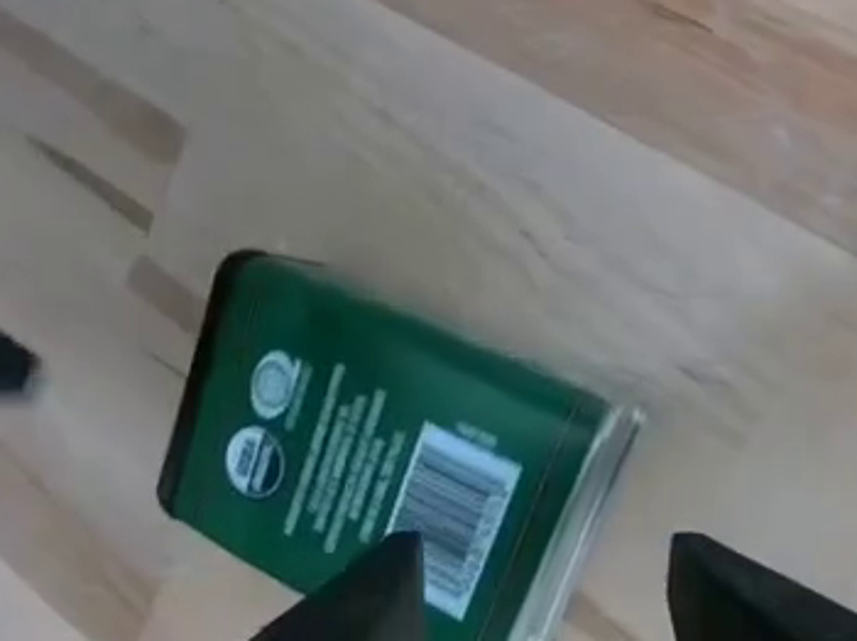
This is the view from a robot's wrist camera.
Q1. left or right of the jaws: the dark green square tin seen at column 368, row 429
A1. Left.

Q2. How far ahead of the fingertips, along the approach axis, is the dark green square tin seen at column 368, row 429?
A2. 35 mm.

